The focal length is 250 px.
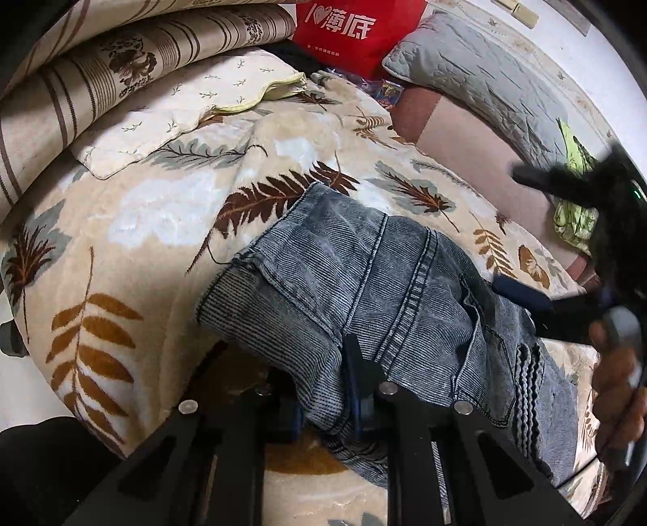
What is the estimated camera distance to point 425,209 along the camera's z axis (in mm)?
298

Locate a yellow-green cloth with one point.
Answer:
[574, 211]

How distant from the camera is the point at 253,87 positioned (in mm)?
310

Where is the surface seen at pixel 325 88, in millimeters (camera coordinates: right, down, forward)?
(7, -472, 489)

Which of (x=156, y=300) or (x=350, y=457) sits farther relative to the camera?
(x=156, y=300)

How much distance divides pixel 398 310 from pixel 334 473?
10.3 centimetres

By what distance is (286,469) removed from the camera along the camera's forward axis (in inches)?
4.02

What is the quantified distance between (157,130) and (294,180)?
0.592ft

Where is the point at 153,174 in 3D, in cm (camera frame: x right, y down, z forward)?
(-15.6, -9.5, 17.5)

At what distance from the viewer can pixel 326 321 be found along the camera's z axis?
0.122 m

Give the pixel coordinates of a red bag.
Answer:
[352, 28]

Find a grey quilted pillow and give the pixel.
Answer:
(477, 68)

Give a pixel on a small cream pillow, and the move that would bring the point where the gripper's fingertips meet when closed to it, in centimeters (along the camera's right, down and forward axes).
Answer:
[182,109], offset (-18.2, -25.5, 9.9)

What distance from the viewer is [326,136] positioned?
0.265 m

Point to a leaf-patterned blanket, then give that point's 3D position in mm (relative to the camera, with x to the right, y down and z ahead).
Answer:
(134, 226), at (-137, -38, 140)

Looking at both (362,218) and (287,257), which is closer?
(287,257)

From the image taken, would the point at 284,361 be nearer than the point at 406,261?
Yes

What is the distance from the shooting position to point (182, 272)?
0.137 meters

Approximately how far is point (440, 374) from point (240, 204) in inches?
6.60

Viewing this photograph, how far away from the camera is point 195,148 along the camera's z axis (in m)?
0.216

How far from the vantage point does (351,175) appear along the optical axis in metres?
0.282

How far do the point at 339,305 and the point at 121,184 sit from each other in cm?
21.5
